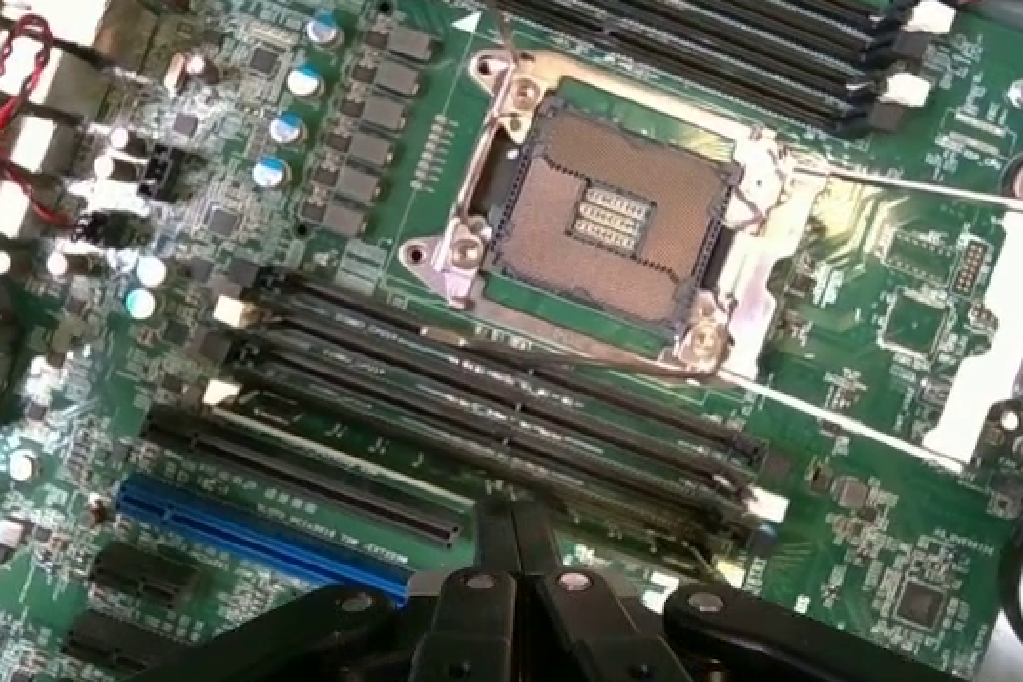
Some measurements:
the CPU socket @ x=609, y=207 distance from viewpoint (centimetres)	21.2
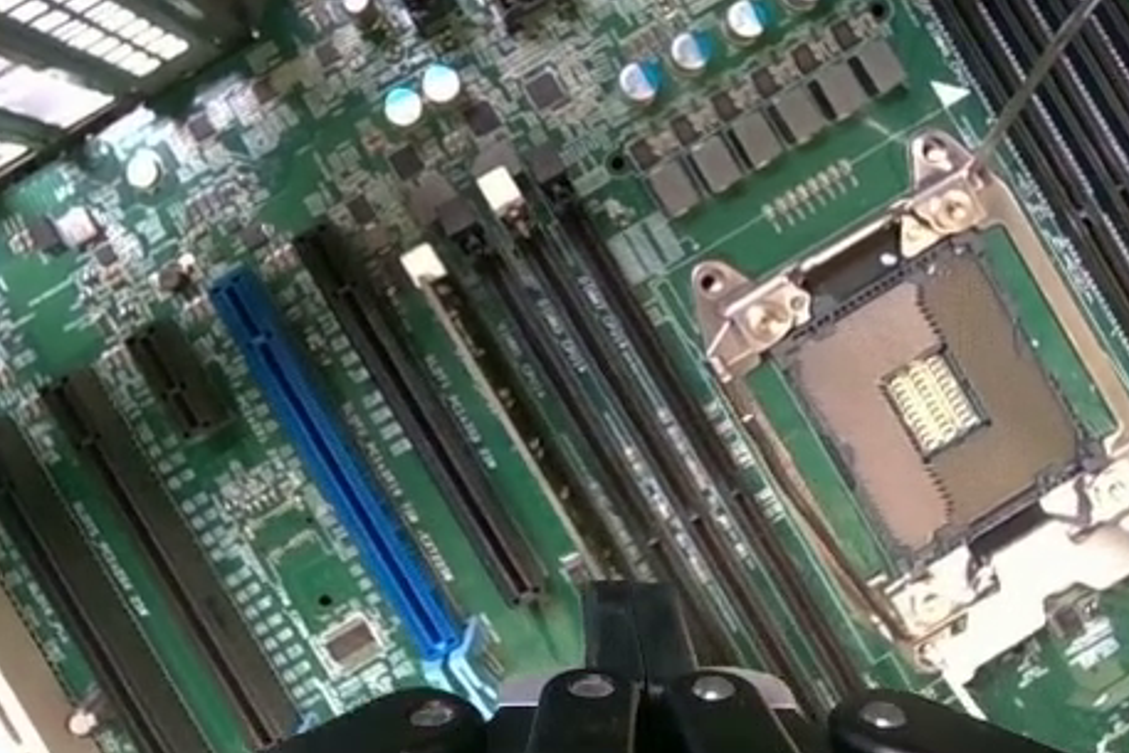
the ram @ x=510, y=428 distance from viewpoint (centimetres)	20.7
